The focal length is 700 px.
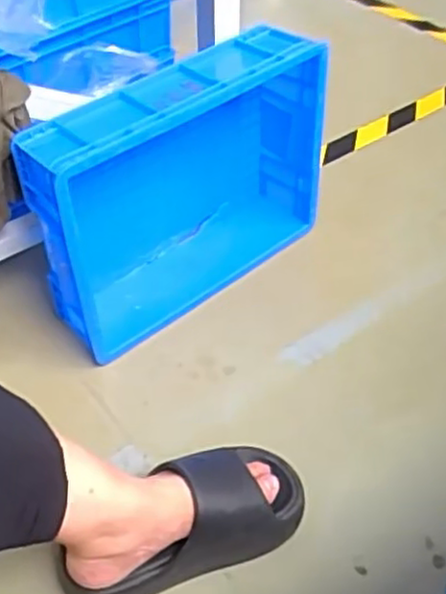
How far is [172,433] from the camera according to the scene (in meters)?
0.84

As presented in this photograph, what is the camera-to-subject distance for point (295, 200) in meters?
1.05

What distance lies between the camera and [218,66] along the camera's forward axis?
0.87m

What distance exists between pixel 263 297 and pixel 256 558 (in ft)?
1.22

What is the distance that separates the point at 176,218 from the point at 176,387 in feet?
0.91

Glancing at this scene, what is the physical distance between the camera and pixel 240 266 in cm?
102.0

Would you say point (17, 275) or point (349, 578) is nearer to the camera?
point (349, 578)

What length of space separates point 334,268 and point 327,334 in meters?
0.14

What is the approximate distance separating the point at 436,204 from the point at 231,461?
60.6 centimetres

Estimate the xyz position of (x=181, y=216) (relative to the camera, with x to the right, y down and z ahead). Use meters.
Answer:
(-0.063, -0.121, 1.046)

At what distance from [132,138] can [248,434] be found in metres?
0.37

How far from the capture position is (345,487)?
2.632 feet

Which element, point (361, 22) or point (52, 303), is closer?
point (52, 303)

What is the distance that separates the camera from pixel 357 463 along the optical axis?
82.2cm

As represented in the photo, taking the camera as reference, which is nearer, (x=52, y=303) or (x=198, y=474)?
(x=198, y=474)

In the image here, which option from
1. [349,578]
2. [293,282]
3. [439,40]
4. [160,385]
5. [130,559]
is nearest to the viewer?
[130,559]

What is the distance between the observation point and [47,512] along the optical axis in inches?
22.52

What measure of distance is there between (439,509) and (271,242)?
1.440 ft

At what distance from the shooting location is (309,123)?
3.177ft

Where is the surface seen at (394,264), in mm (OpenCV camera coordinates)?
(248, -49, 1043)

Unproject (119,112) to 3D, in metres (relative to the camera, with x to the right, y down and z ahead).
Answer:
(-0.121, -0.214, 0.800)

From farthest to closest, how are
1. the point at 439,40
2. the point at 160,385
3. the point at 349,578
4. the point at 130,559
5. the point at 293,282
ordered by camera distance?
the point at 439,40, the point at 293,282, the point at 160,385, the point at 349,578, the point at 130,559

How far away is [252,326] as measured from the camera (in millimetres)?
965
